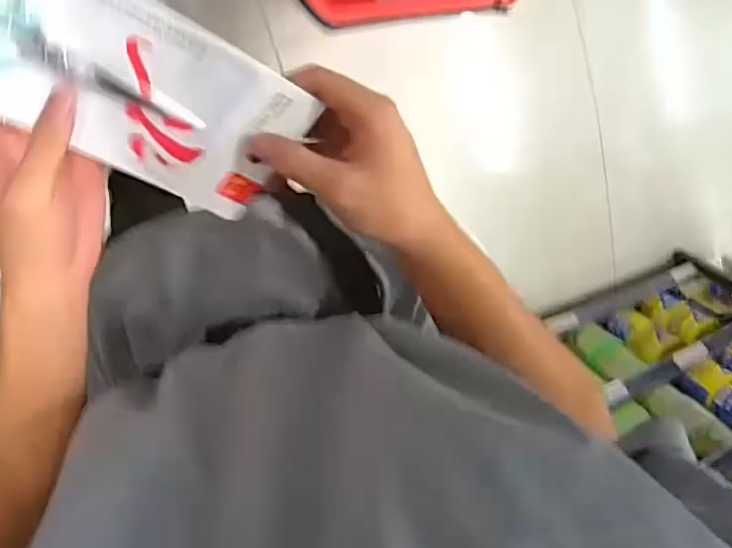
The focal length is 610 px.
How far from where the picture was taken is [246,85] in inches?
12.32

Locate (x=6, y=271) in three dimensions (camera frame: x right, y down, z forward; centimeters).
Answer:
(-19.0, -0.2, 28.3)

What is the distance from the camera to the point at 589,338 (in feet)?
4.91

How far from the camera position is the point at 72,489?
0.24m

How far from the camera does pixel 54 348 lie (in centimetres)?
29.6

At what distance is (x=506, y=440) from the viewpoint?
0.23 metres

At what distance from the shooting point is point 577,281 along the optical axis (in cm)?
167.0

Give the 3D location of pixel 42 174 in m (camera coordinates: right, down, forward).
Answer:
(-0.152, -0.049, 0.258)

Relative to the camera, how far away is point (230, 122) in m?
0.33

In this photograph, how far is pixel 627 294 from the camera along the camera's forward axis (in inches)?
63.60

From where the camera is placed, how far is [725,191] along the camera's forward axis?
6.366ft
